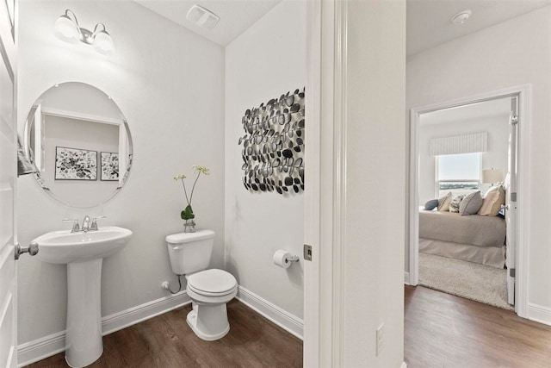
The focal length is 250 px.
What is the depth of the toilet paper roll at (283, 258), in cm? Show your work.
Endpoints: (273, 254), (291, 263)
Actual size ≈ 15.3 cm
Apparent size = sqrt((291 - 273)^2 + (263 - 254)^2) = 20 px
Distance = focal length * actual size / apparent size = 250 * 15.3 / 20 = 191.2 cm
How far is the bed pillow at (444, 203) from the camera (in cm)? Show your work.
Endpoints: (448, 192), (446, 211)
Actual size ≈ 35.0 cm
Apparent size = sqrt((448 - 446)^2 + (211 - 192)^2) = 19 px
Distance = focal length * actual size / apparent size = 250 * 35.0 / 19 = 460.5 cm
